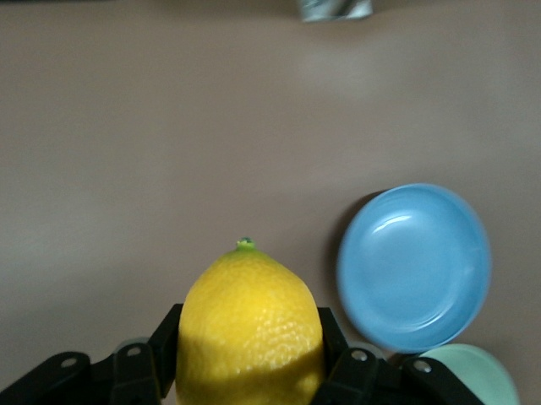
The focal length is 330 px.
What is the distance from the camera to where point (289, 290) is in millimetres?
121

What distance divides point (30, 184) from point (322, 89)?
1.085 feet

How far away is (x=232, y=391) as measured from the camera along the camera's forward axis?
0.102 meters

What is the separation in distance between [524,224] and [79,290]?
1.822 ft

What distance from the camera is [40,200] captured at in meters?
0.323

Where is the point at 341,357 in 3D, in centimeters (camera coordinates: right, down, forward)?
(2.3, 5.2, 11.1)

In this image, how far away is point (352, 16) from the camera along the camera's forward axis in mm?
401

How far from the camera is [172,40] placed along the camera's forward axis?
359mm

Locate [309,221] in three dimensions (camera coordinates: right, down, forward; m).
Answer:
(0.043, 0.018, 0.381)

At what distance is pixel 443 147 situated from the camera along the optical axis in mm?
425

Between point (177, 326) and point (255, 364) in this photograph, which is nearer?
point (255, 364)

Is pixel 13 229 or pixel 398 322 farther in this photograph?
pixel 398 322

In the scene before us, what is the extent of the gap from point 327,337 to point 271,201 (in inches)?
9.85

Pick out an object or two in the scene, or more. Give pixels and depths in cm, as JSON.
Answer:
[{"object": "lemon", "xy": [249, 325], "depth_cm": 10.8}, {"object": "blue plate", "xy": [413, 265], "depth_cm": 40.0}]

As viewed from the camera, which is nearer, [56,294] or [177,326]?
[177,326]

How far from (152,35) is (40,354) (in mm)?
348

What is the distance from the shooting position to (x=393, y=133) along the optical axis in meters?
0.410

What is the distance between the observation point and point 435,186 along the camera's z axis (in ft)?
1.375
